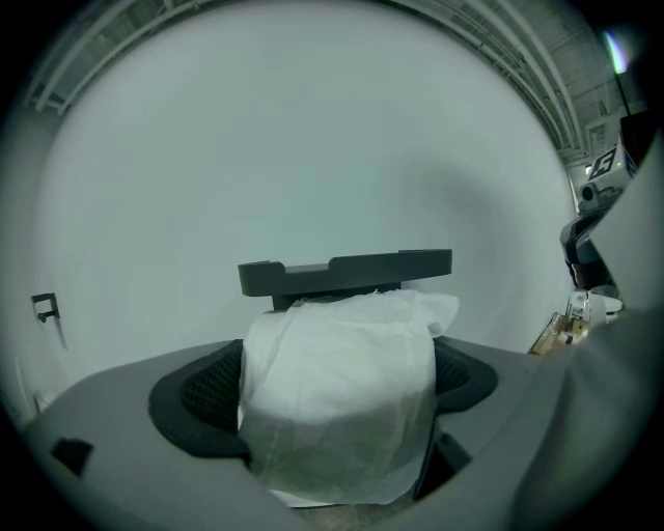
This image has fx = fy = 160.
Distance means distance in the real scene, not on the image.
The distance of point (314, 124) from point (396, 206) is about 157 millimetres.
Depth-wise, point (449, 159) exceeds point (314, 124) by 39 millimetres.
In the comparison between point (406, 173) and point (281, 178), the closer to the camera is point (281, 178).
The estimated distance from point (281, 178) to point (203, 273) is 147 millimetres.
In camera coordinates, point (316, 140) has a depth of 171 millimetres.
